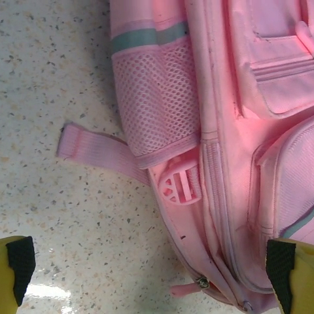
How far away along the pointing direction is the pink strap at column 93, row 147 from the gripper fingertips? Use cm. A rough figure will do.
11 cm.
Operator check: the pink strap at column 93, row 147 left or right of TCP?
Left.
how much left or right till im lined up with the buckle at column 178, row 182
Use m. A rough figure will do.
Right by 0.02 m.
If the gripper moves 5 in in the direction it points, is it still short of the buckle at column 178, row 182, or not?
No.
